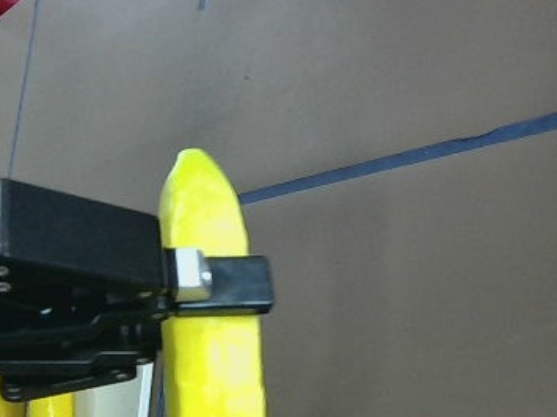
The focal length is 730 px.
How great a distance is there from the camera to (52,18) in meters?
0.99

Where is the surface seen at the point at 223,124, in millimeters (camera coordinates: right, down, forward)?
(-48, -74, 644)

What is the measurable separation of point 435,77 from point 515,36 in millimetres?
57

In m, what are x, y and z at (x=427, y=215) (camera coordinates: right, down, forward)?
(0.094, 0.005, 0.460)

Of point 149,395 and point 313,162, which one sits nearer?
point 313,162

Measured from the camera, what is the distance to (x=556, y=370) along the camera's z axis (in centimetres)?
37.6

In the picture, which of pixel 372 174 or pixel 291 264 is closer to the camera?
pixel 372 174

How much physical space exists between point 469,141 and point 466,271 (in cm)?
8.2

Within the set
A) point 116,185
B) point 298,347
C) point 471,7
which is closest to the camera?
point 471,7

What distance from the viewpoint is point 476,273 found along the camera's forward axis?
1.393 feet

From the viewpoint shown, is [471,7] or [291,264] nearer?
[471,7]

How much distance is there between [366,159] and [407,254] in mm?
82

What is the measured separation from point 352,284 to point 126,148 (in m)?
0.36

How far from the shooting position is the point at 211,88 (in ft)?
2.20

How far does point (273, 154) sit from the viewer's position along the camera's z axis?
586mm

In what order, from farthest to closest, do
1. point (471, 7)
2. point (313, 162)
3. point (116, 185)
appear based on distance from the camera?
point (116, 185) → point (313, 162) → point (471, 7)

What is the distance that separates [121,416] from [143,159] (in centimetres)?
25.3

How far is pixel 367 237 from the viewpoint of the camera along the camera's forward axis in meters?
0.49

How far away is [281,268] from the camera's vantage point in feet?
1.79

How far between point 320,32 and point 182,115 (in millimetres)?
178

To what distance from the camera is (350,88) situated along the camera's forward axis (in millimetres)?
540

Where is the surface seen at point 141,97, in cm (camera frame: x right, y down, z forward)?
(-14.2, -11.5, 76.3)

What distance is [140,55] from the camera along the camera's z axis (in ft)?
2.58
